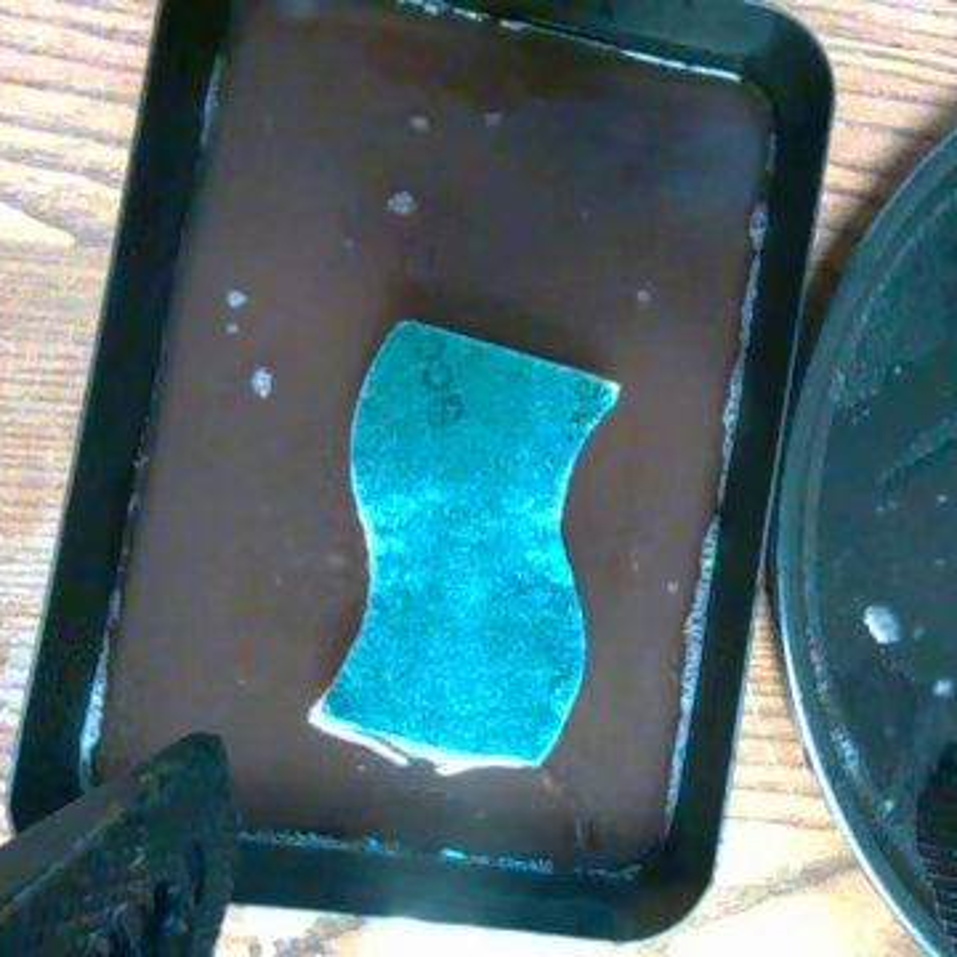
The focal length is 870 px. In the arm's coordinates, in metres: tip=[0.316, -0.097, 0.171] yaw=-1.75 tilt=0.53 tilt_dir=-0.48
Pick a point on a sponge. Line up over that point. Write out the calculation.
Sponge: pixel (453, 692)
Where the gripper would land: (481, 617)
Error right in the image ≈ -0.008 m
Error up in the image ≈ -0.022 m
Image right, in the arm's axes = (cos(yaw), sin(yaw)) = (cos(-1.75), sin(-1.75)) = (-0.178, -0.984)
Image up, in the arm's axes = (-sin(yaw), cos(yaw)) = (0.984, -0.178)
Move = error right * image right + error up * image up = -0.008 * (-0.178, -0.984) + (-0.022) * (0.984, -0.178) = (-0.020, 0.012) m
Target = tip + move = (0.316, -0.097) + (-0.020, 0.012) = (0.296, -0.085) m
Distance to move = sqrt((-0.020)^2 + 0.012^2) = 0.023 m
Lined up before moving (within 0.02 m)? 0.023 >= 0.02, so no
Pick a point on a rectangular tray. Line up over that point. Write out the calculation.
Rectangular tray: pixel (737, 38)
Where the gripper would land: (481, 617)
Error right in the image ≈ 0.073 m
Error up in the image ≈ 0.176 m
Image right, in the arm's axes = (cos(yaw), sin(yaw)) = (cos(-1.75), sin(-1.75)) = (-0.178, -0.984)
Image up, in the arm's axes = (-sin(yaw), cos(yaw)) = (0.984, -0.178)
Move = error right * image right + error up * image up = 0.073 * (-0.178, -0.984) + 0.176 * (0.984, -0.178) = (0.160, -0.103) m
Target = tip + move = (0.316, -0.097) + (0.160, -0.103) = (0.476, -0.200) m
Distance to move = sqrt(0.160^2 + (-0.103)^2) = 0.190 m
Lined up before moving (within 0.02 m)? 0.190 >= 0.02, so no
